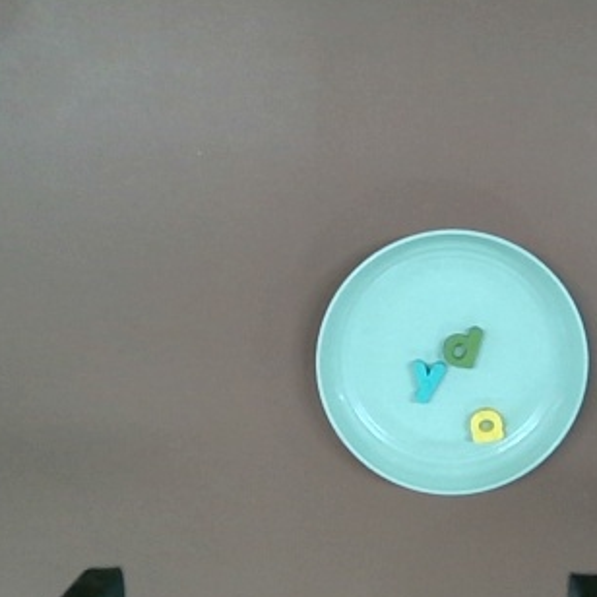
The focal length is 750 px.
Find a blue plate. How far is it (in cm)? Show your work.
Location: (460, 299)
Edges: (316, 362), (588, 362)
Size in pixels = 588 - 316 = 272 px
True size ≈ 19.8 cm
Depth = focal length × true size / size in pixels = 750 × 19.8 / 272 = 54.6 cm
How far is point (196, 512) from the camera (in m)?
0.597
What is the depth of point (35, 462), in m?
0.595
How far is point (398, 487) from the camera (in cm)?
58.9
